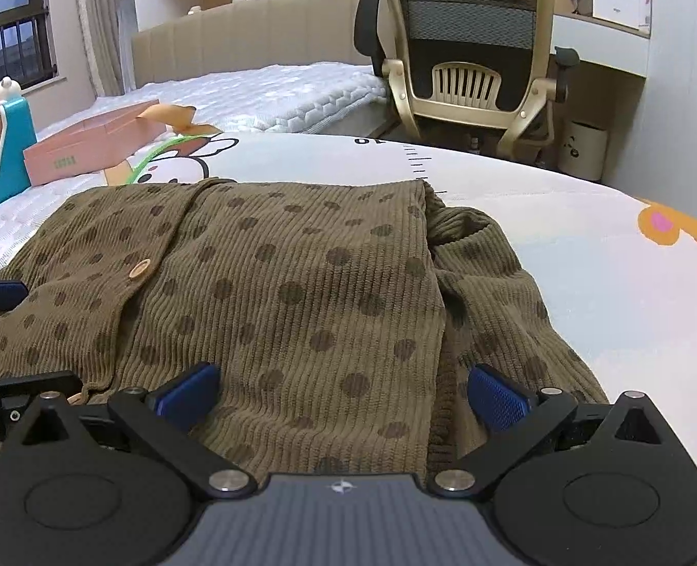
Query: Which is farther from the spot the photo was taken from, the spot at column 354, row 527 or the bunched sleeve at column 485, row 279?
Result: Looks like the bunched sleeve at column 485, row 279.
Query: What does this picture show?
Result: A gripper's jaws are in front of a brown polka-dot corduroy garment on a white table, with a bed and an office chair in the background.
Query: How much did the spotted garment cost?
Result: The photo can't tell us what the garment cost.
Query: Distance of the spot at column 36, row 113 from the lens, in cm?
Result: Its depth is about 174.6 centimetres.
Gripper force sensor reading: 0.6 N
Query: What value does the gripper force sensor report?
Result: The gripper force sensor reports 0.6 N.
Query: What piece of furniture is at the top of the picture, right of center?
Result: An office chair
